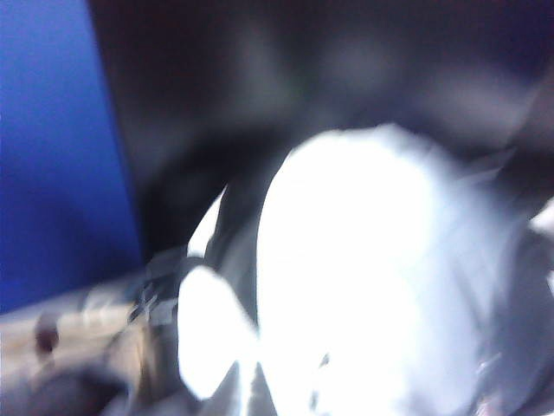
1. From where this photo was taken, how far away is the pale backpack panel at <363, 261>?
~41.1cm
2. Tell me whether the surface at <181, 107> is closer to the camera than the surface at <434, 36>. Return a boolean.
true
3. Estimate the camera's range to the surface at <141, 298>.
~47.6cm
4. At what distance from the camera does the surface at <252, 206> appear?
~46.9cm
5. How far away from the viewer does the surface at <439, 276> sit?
~44.1cm
